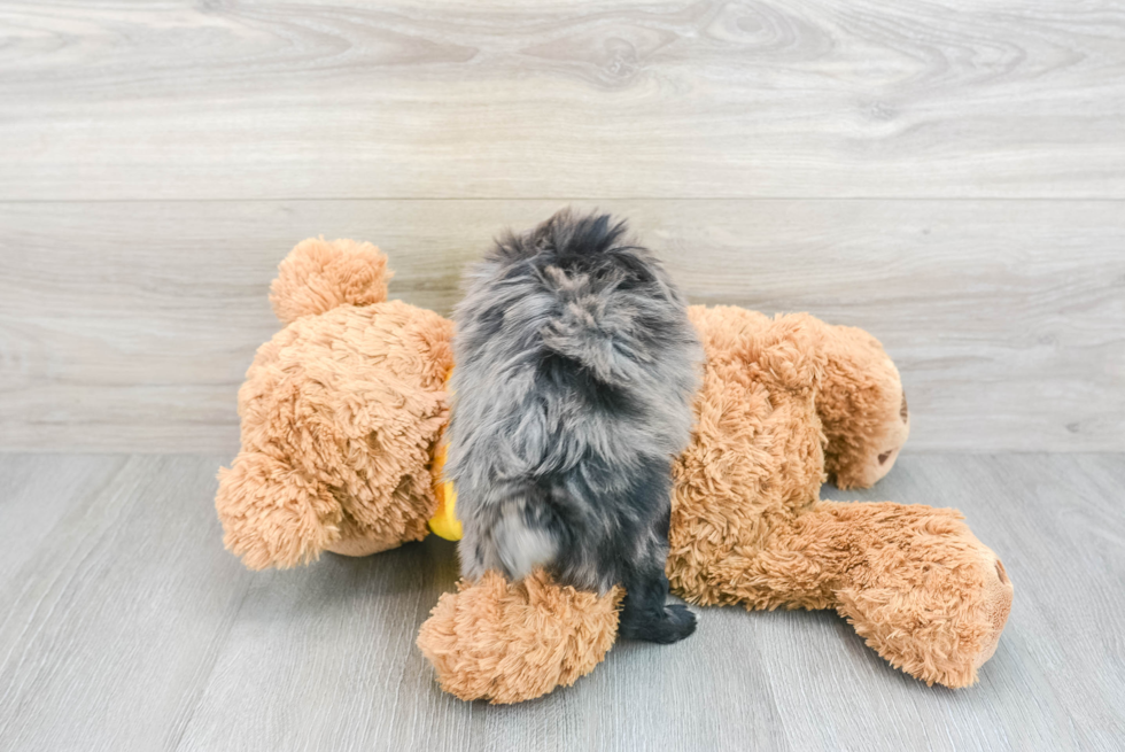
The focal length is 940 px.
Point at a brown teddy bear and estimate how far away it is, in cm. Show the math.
Position in the image: (727, 486)
Edges: (245, 423), (1002, 566)
Span in the image = √((1002 - 245)² + (566 - 423)²) = 770 px
Actual span ≈ 51.0 cm
Depth = focal length · actual span / span in the image = 940 · 51.0 / 770 = 62.3 cm
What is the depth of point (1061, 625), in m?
0.644
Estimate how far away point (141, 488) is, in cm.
79.8
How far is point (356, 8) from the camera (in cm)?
69.2
